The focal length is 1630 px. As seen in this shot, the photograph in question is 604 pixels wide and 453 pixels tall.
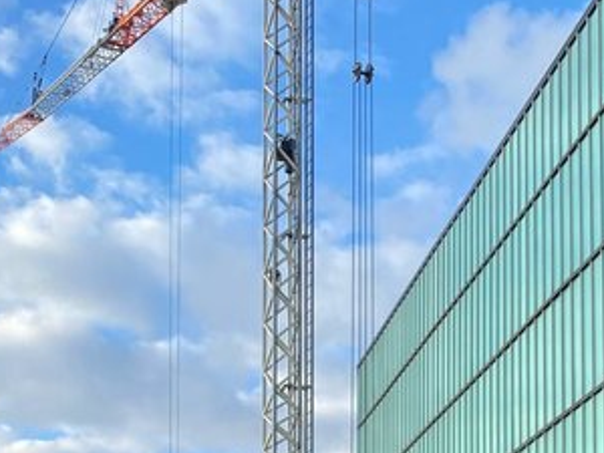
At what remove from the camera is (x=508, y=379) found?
40610 millimetres

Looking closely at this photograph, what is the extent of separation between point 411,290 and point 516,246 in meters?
14.5

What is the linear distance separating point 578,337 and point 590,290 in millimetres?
1323

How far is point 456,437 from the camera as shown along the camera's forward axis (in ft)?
153

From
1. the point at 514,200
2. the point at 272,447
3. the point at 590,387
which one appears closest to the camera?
the point at 590,387

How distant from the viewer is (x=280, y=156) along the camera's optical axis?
6876 centimetres

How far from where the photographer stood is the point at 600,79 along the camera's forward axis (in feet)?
109

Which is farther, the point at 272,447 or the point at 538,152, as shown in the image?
the point at 272,447

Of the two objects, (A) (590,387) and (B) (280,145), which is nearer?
(A) (590,387)

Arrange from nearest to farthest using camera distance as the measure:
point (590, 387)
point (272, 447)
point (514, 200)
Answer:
point (590, 387) < point (514, 200) < point (272, 447)

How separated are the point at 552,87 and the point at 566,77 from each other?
48.7 inches

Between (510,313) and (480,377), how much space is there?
12.1 feet

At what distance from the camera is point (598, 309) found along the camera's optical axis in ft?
108

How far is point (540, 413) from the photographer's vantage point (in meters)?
37.5

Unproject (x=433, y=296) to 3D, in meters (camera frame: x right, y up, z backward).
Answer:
(4.06, -2.17, -50.29)

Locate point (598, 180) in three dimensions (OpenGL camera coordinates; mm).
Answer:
(6022, 938, -33023)

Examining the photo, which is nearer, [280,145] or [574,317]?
[574,317]

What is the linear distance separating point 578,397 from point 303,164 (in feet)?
117

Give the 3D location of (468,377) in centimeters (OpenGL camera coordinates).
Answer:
(458, -416, -4513)

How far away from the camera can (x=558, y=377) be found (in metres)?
36.0

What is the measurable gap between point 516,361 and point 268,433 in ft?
96.1

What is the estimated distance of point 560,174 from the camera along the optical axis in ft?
118

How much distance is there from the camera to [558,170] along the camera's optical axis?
36267 millimetres
